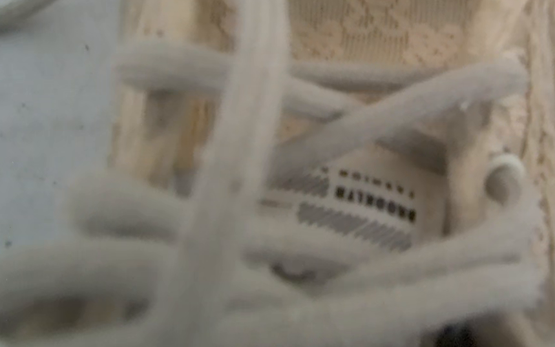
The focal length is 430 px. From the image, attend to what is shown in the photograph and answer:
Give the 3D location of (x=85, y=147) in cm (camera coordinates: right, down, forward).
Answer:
(-4.7, -0.8, 12.4)

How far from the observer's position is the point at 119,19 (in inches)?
4.53

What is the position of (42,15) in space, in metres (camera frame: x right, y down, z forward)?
(-0.059, -0.039, 0.121)

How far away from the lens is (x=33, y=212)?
0.418 feet

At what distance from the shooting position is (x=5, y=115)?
126 mm

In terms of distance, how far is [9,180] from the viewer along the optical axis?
0.127 m

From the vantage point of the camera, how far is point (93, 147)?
0.124 meters

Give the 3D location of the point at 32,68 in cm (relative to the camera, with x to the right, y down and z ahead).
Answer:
(-6.1, -2.6, 12.3)

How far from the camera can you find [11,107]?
125mm

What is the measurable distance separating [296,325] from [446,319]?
2.0 cm

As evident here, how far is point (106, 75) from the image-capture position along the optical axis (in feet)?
0.396

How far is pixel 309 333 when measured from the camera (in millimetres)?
58

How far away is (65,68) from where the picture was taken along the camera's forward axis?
12.2 centimetres
